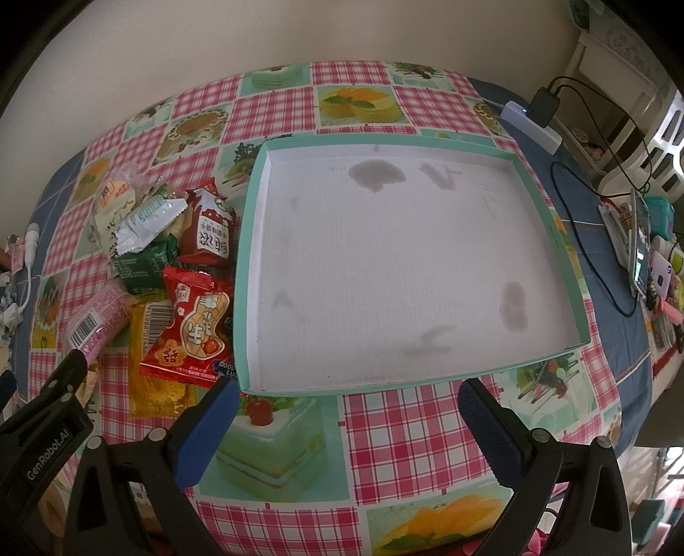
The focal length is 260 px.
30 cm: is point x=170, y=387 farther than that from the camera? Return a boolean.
false

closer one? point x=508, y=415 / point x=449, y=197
point x=508, y=415

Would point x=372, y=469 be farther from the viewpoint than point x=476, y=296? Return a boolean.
false

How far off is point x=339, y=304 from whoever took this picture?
approx. 19.5 cm

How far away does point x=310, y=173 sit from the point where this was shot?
approx. 23.5 cm

